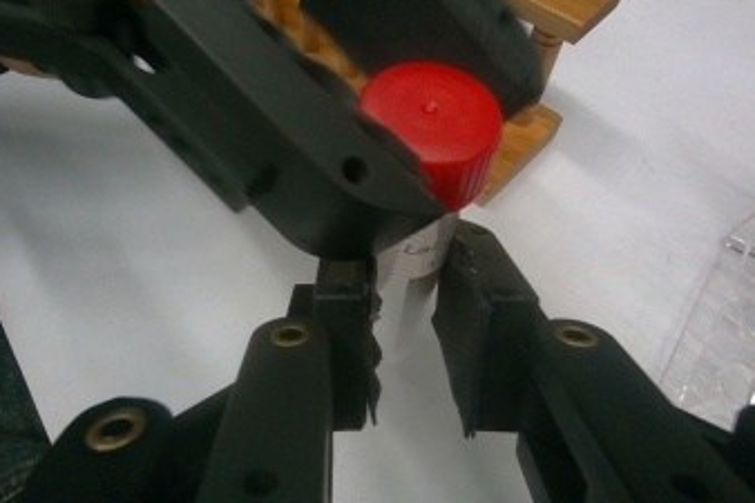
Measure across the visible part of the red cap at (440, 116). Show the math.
True span ≈ 1.7 cm
Edge pixels: (396, 65), (485, 169)
Apparent span = √((485 - 396)² + (169 - 65)²) = 137 px
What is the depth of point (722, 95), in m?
0.28
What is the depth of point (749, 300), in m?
0.21
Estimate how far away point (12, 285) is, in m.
0.21
